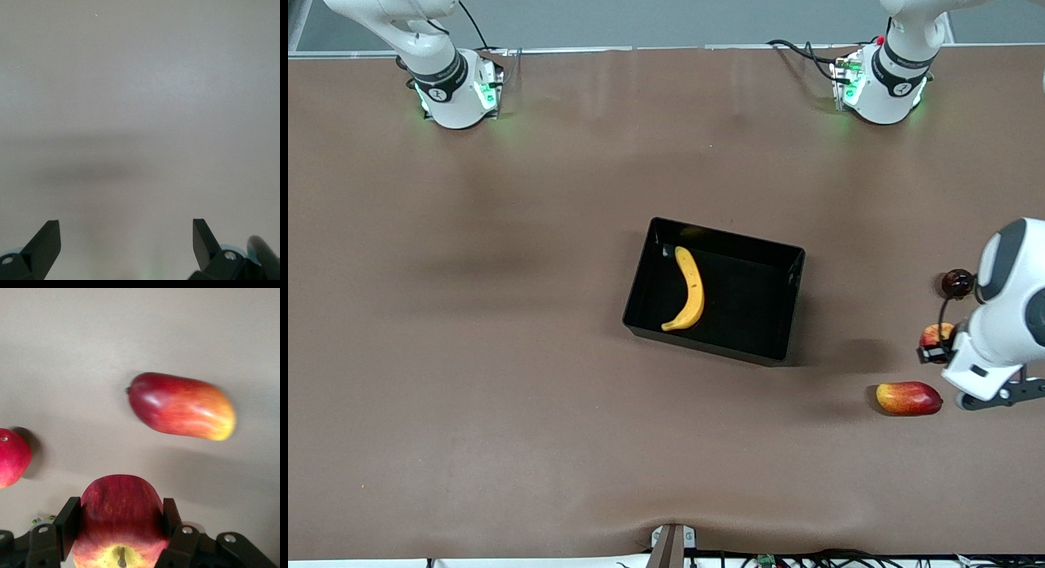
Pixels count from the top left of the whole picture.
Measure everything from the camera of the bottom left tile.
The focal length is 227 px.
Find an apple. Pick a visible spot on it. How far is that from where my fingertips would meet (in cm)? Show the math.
Where the fingertips would meet: at (121, 515), depth ≈ 16.4 cm
Apple: at (119, 513), depth ≈ 13.6 cm
Ahead = object depth - fingertip depth = 13.6 - 16.4 = -2.8 cm
Right of the fingertips ≈ 0.1 cm
Down from the fingertips ≈ -1.3 cm
Total distance = √(ahead² + right² + down²) = √((-2.8)² + 0.1² + (-1.3)²) = 3.1 cm
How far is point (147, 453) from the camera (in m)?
0.301
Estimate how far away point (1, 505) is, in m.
0.372
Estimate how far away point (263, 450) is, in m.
0.274
